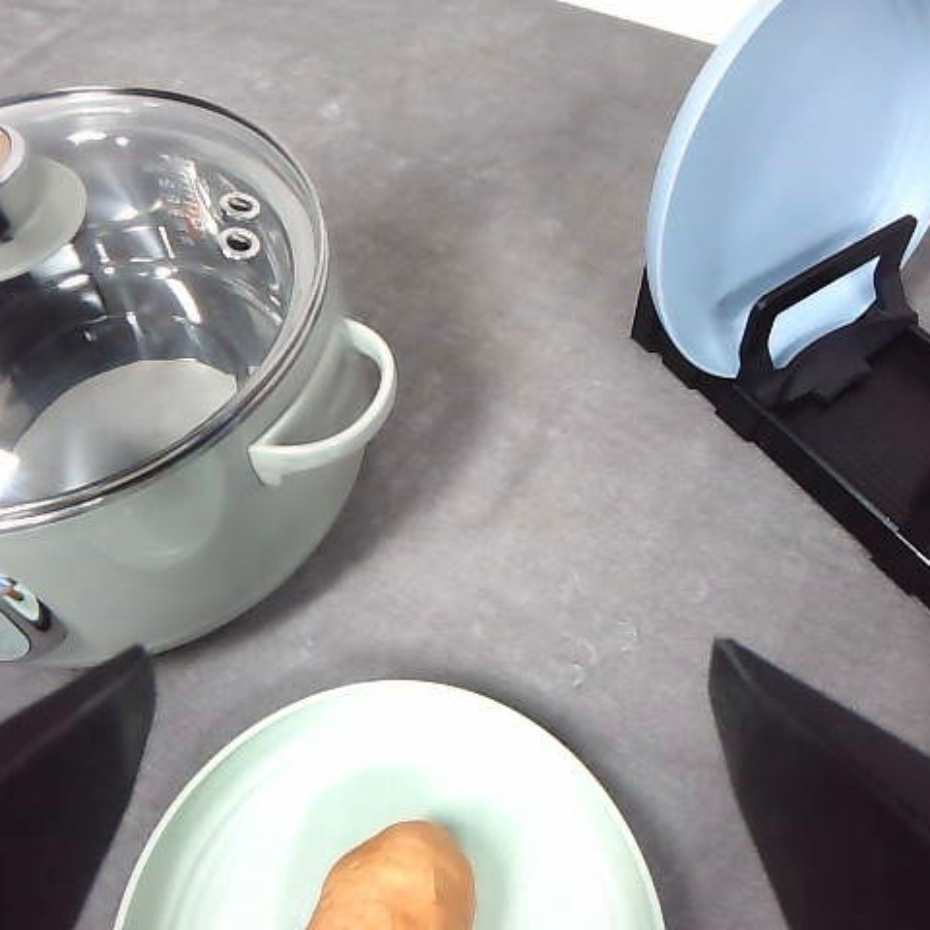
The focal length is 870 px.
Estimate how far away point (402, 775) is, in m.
0.366
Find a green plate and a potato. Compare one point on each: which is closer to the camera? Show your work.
Green plate: at (353, 760), depth: about 36.8 cm
Potato: at (405, 880), depth: about 29.9 cm
Comparison: 29.9 < 36.8
Closer: potato
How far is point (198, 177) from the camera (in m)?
0.411
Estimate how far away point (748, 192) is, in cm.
42.2
